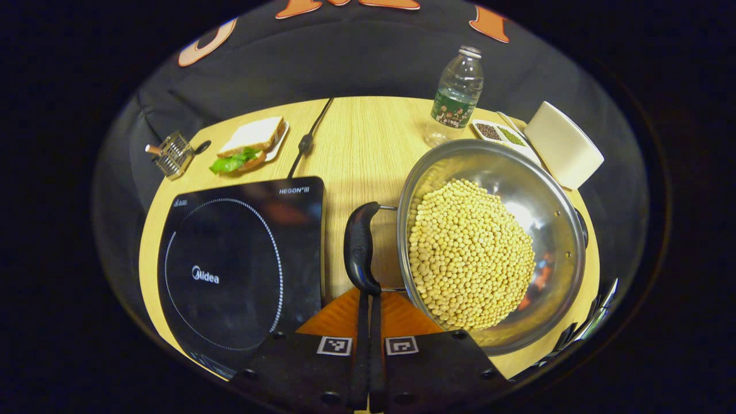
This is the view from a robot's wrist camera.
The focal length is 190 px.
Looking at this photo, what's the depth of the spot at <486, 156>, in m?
Roughly 0.191m

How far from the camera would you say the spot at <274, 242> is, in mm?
Roughly 150mm

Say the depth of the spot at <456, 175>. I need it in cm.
Roughly 20.8cm

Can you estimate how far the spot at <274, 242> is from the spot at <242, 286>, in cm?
Roughly 5.8cm

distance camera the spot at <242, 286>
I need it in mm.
Roughly 124mm

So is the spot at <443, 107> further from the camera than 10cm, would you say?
Yes

